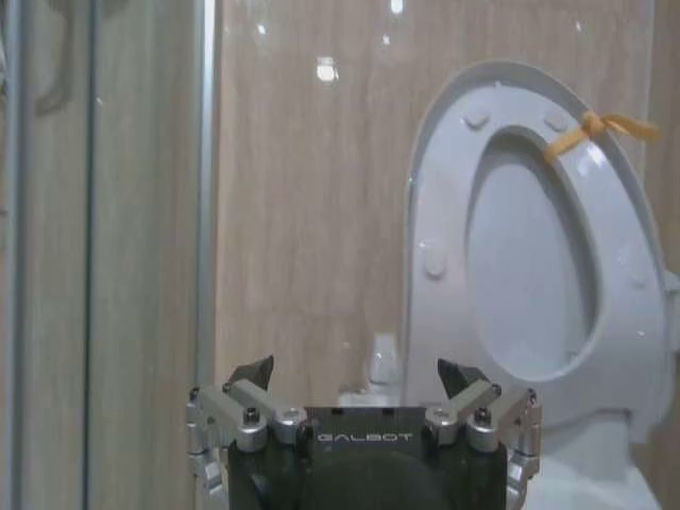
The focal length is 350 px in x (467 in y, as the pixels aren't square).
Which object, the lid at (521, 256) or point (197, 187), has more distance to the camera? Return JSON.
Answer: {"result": "point (197, 187)"}
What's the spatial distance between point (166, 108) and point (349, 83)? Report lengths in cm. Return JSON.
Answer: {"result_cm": 44}
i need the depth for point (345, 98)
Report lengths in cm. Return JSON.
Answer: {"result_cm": 83}
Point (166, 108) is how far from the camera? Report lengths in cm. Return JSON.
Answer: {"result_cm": 81}
